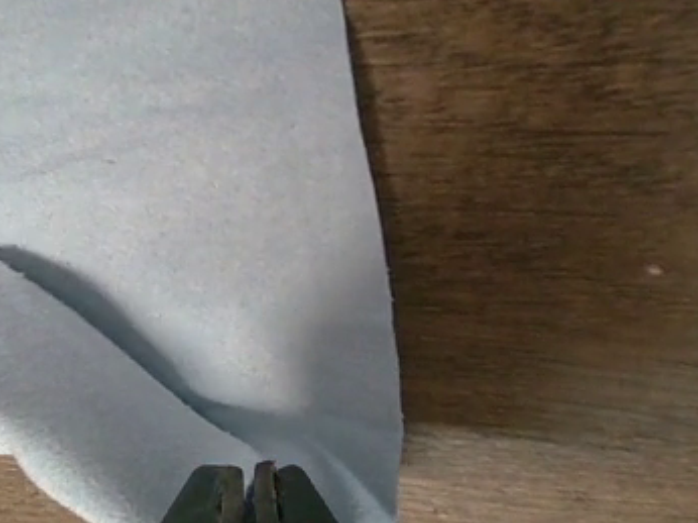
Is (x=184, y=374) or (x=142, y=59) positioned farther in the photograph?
(x=184, y=374)

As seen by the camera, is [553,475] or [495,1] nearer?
[495,1]

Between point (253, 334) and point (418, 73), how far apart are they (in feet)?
0.13

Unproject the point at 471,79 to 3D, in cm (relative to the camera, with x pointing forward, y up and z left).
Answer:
(8.4, 1.9, -1.3)

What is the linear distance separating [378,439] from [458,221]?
0.03 meters

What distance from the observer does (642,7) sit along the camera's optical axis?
0.08 meters

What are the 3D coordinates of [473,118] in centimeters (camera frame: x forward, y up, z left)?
(8.6, 1.5, -1.3)

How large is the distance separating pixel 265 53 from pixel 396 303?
34 millimetres

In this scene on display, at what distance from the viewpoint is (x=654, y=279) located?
9.2 cm

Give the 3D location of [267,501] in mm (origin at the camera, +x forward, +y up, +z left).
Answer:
(84, -25, 9)

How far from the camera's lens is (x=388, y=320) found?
0.10 m

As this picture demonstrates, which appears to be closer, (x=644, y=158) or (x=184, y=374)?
(x=644, y=158)

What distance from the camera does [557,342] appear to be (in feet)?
0.32

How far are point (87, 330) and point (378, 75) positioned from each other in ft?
0.17

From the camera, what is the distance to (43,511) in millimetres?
130

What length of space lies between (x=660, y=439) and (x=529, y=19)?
54 millimetres

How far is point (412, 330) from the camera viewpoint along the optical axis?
0.10 meters

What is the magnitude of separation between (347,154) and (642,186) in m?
0.03

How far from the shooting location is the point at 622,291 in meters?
0.09

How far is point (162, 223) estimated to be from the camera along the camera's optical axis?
97mm

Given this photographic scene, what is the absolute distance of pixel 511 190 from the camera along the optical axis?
0.293ft
